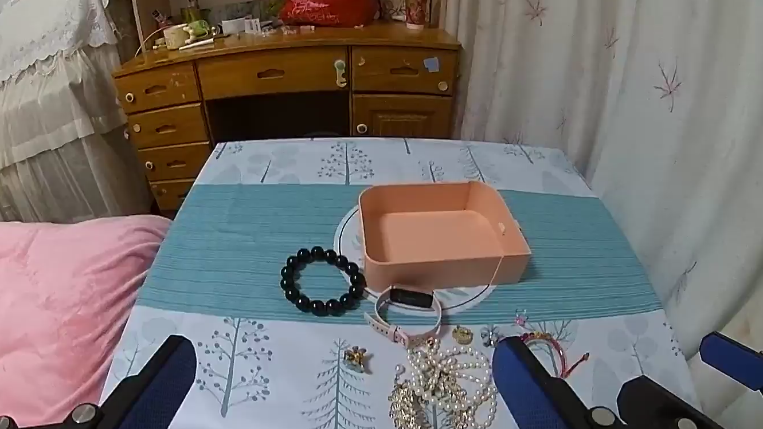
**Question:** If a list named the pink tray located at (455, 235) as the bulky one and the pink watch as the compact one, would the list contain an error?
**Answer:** no

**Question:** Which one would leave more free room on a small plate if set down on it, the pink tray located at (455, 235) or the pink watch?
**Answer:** the pink watch

